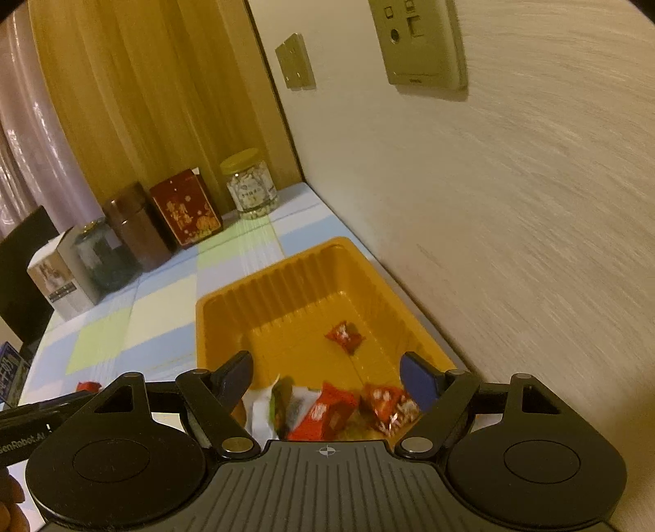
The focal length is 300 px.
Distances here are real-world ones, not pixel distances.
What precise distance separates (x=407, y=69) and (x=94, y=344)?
67.4 centimetres

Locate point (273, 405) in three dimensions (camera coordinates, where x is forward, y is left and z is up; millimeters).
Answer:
(273, 49, -116)

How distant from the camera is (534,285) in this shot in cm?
15.3

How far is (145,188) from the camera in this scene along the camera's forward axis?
2.022 feet

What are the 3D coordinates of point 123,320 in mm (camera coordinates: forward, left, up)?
(521, 409, -74)

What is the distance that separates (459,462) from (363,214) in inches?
15.69

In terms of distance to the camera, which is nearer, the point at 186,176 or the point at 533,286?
the point at 533,286

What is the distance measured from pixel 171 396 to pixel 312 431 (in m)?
0.17

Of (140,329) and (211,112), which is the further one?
(211,112)

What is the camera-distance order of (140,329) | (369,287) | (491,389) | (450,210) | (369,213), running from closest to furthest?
(491,389)
(450,210)
(369,287)
(369,213)
(140,329)

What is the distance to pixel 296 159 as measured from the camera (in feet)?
2.35

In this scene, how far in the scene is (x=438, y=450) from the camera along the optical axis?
0.06 meters

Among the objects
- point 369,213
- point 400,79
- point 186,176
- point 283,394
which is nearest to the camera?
point 400,79

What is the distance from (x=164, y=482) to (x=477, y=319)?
250 millimetres

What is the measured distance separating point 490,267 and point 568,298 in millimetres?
70

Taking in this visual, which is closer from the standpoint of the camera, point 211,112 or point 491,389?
point 491,389

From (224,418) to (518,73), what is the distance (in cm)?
17.5

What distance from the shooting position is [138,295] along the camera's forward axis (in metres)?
0.57

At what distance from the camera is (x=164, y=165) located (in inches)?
23.88

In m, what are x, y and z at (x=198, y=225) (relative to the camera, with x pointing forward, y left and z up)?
(0.628, 0.280, 0.128)

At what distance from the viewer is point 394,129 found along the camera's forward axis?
0.770 feet

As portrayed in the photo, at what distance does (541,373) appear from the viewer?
167 mm

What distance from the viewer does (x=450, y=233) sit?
0.23m
